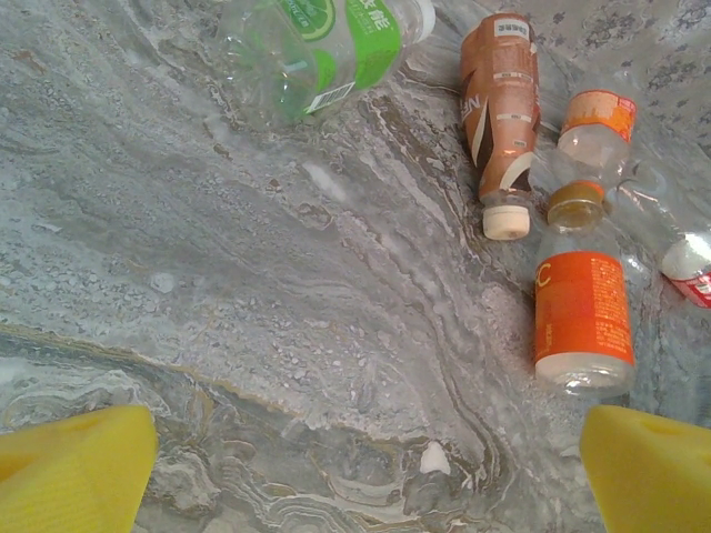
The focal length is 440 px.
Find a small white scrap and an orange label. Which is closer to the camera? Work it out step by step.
Small white scrap: pixel (433, 461), depth ≈ 25.2 cm
Orange label: pixel (581, 297), depth ≈ 28.1 cm
Comparison: 25.2 < 28.1
Closer to the camera: small white scrap
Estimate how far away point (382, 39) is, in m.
0.255
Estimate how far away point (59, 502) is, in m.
0.067
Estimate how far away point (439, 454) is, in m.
0.255
